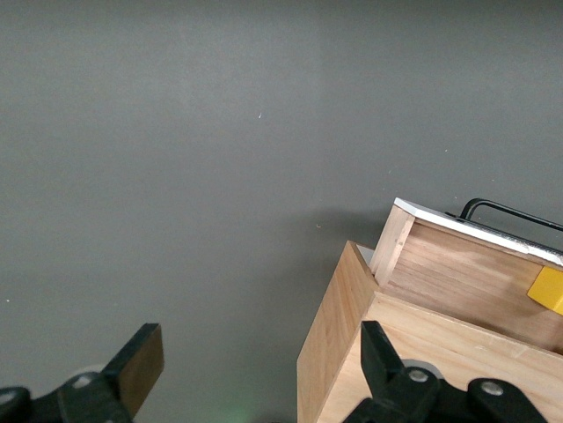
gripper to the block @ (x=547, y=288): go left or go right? right
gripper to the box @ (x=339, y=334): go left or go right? right
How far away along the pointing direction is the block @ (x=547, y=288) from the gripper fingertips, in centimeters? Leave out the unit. 26.6
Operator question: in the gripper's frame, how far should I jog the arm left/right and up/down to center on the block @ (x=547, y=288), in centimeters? 34.8 to the right / 5.5 down
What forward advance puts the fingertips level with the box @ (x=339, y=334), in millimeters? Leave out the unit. 280
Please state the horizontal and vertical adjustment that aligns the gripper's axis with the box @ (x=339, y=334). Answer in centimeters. 8.4 to the right / 12.1 down
